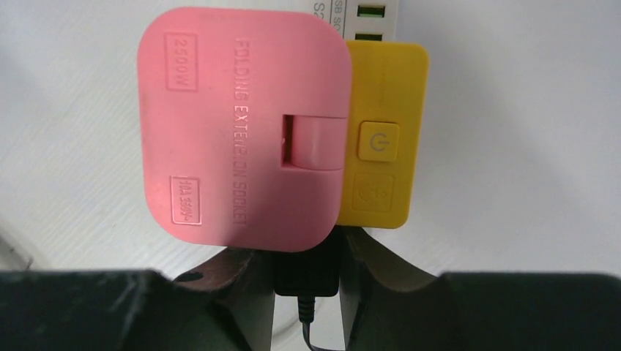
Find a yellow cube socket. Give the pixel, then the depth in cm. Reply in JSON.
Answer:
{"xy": [384, 140], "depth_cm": 9.6}

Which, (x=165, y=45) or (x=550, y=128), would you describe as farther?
(x=550, y=128)

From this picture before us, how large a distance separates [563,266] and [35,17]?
354 millimetres

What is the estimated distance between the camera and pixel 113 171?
209 mm

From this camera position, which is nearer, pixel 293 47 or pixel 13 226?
pixel 293 47

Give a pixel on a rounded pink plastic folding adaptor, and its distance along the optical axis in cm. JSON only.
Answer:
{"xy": [234, 132], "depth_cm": 8.5}

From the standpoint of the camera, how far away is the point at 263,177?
0.287 ft

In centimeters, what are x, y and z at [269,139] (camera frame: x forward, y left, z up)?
(8.5, 1.1, 1.0)

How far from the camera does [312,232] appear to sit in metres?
0.091

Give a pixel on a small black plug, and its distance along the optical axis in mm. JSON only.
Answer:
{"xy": [307, 281], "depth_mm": 124}

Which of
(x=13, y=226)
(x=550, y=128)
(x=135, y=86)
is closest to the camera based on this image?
(x=550, y=128)

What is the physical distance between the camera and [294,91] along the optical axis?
81 millimetres

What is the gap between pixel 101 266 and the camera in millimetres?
229

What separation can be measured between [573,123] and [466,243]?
88mm

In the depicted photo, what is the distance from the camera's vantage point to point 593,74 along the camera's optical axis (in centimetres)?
16.5

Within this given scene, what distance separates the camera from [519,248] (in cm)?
19.0

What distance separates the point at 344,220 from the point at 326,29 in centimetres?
5.7

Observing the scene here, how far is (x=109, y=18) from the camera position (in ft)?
0.608

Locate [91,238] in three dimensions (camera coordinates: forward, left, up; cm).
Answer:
(22.4, 15.7, -4.3)

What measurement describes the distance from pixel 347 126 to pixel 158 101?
0.053 meters
